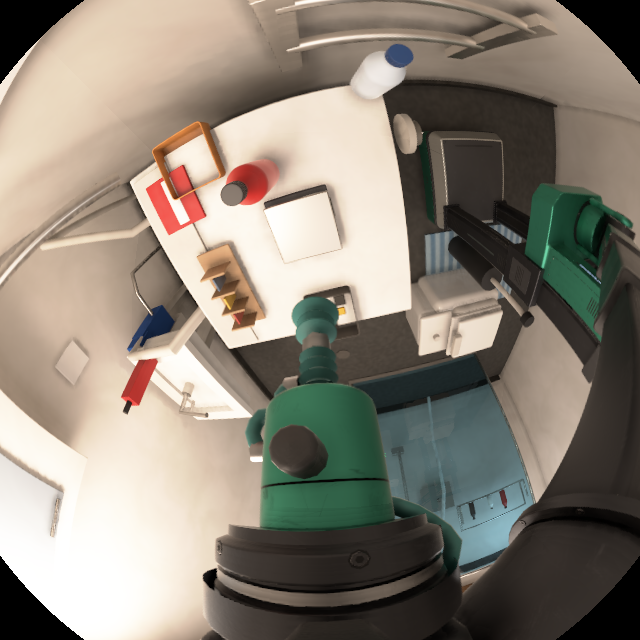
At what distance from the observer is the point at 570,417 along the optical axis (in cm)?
120.0

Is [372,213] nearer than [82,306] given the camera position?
Yes

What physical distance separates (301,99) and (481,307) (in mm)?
1433

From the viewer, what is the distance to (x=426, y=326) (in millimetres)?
1365

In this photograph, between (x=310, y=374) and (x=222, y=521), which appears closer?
(x=310, y=374)

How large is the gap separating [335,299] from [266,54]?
2.369 ft

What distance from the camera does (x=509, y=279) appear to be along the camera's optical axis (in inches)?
25.80

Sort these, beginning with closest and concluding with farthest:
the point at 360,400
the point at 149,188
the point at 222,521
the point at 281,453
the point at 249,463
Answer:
the point at 281,453 < the point at 360,400 < the point at 149,188 < the point at 222,521 < the point at 249,463

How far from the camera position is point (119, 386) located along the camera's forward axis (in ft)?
2.77

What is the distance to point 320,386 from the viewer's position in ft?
0.23

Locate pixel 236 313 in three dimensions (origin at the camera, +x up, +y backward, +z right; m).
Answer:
(0.017, -0.589, -0.214)

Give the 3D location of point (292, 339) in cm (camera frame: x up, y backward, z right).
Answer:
(-16.3, -198.6, -23.0)

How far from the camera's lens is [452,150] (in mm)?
831

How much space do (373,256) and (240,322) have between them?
14.93 inches

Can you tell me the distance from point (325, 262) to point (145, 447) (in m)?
1.24

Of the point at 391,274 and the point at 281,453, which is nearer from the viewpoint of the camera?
the point at 281,453

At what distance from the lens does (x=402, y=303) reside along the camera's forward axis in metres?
0.67

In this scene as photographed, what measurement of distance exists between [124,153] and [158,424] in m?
1.32

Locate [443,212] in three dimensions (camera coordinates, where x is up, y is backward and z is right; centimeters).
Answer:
(56.4, -105.5, 64.8)

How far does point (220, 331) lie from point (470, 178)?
1350mm

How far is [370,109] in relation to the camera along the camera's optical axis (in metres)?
0.34

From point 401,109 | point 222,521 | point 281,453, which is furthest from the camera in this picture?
point 222,521

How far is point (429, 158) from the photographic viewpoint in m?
0.93
